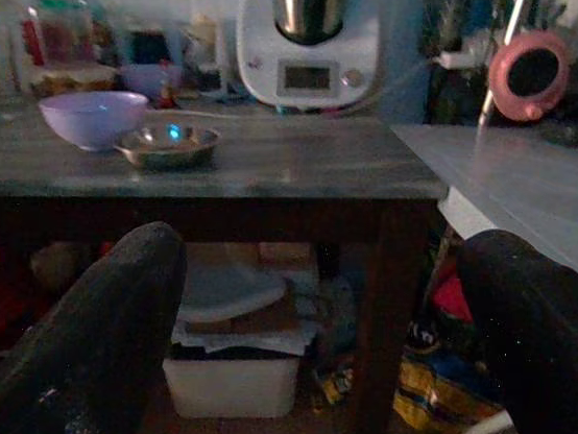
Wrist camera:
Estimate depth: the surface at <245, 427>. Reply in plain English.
The photo places the surface at <245, 427> at a depth of 37.2 inches.
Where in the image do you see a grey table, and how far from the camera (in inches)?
<268, 166>, 21.3 inches
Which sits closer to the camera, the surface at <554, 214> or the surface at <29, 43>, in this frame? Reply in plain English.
When the surface at <554, 214> and the surface at <29, 43> are compared by distance to the camera, the closer is the surface at <554, 214>.
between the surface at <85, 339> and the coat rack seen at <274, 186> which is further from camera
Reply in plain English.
I can't answer that: there isn't a coat rack in the photo.
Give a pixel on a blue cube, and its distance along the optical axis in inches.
No blue cube in view, so I can't say.
